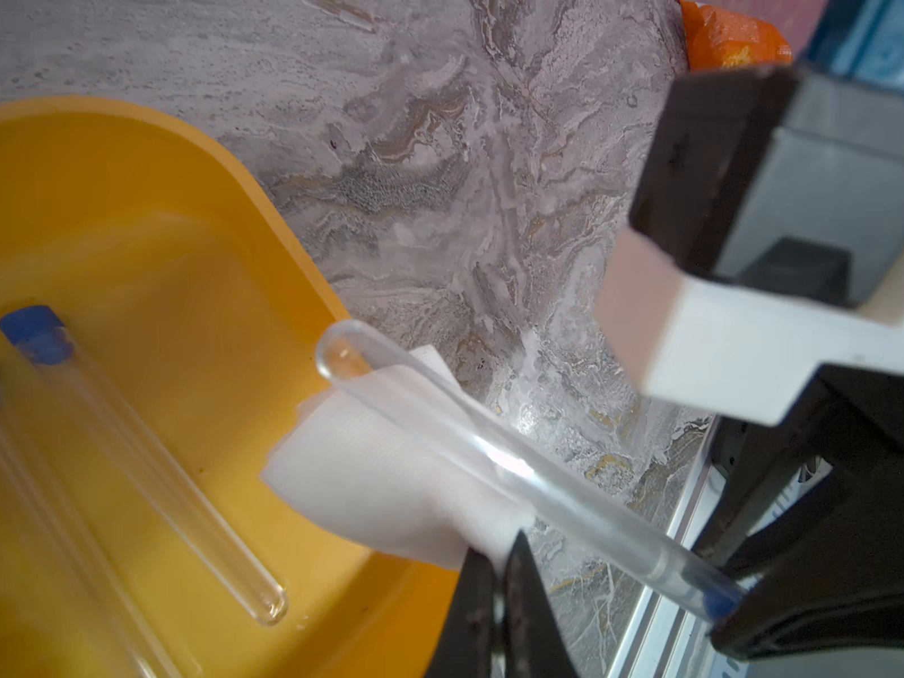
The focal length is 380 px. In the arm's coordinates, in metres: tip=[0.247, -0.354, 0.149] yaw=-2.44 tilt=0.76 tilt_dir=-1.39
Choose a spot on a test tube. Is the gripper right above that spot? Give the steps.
Test tube: pixel (53, 361)
Where the gripper would land: (397, 469)
Gap right in the picture ≈ -0.142 m
Gap up in the picture ≈ 0.051 m
Picture right, in the arm's axes = (cos(yaw), sin(yaw)) = (cos(-2.44), sin(-2.44)) = (-0.764, -0.645)
Picture up, in the arm's axes = (-sin(yaw), cos(yaw)) = (0.645, -0.764)
Move = gap right * picture right + gap up * picture up = -0.142 * (-0.764, -0.645) + 0.051 * (0.645, -0.764) = (0.141, 0.053) m
Goal = tip + move = (0.247, -0.354) + (0.141, 0.053) = (0.388, -0.301) m
Distance to move = sqrt(0.141^2 + 0.053^2) = 0.151 m
Lined up (within 0.02 m)? 0.151 >= 0.02, so no
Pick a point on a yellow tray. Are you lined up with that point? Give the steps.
Yellow tray: pixel (121, 224)
Where the gripper would land: (397, 469)
Gap right in the picture ≈ -0.129 m
Gap up in the picture ≈ 0.109 m
Picture right, in the arm's axes = (cos(yaw), sin(yaw)) = (cos(-2.44), sin(-2.44)) = (-0.764, -0.645)
Picture up, in the arm's axes = (-sin(yaw), cos(yaw)) = (0.645, -0.764)
Move = gap right * picture right + gap up * picture up = -0.129 * (-0.764, -0.645) + 0.109 * (0.645, -0.764) = (0.169, 0.000) m
Goal = tip + move = (0.247, -0.354) + (0.169, 0.000) = (0.416, -0.354) m
Distance to move = sqrt(0.169^2 + 0.000^2) = 0.169 m
Lined up (within 0.02 m)? 0.169 >= 0.02, so no
